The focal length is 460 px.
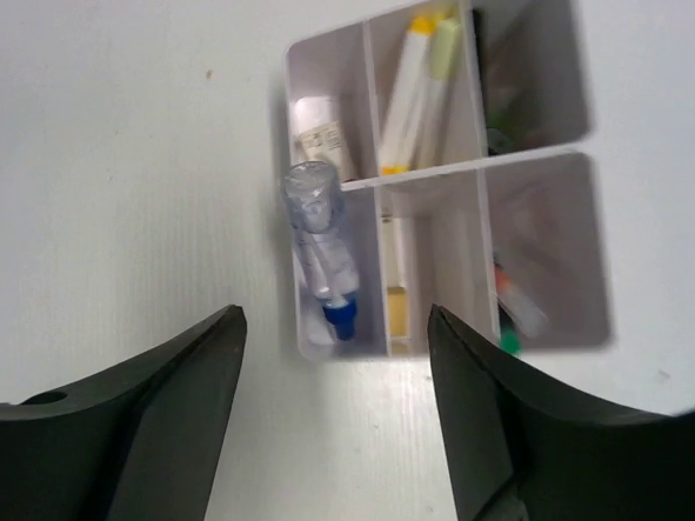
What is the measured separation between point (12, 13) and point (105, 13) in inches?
2.59

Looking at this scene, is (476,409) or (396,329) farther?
(396,329)

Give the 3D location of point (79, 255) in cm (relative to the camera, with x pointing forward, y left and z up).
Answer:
(32.7, 19.0, 0.3)

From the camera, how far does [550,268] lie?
9.73 inches

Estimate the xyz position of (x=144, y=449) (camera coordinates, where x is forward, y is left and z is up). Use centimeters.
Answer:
(8.1, 3.6, -3.3)

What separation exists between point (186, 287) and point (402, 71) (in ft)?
0.673

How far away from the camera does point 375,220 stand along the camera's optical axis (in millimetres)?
253

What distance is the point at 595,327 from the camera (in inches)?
8.37

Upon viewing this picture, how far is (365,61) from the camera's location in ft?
0.840

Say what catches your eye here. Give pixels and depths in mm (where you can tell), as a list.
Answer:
- table [121,153]: 337 mm
- organizer box [432,180]: 246 mm
- clear tube [321,241]

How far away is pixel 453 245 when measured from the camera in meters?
0.286

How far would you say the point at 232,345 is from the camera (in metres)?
0.137

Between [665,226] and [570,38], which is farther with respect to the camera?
[665,226]

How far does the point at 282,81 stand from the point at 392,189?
0.150 m

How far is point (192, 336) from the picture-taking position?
0.374 ft

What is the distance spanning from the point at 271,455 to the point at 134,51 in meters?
0.312

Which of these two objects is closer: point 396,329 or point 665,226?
point 396,329

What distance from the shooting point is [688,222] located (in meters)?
0.354
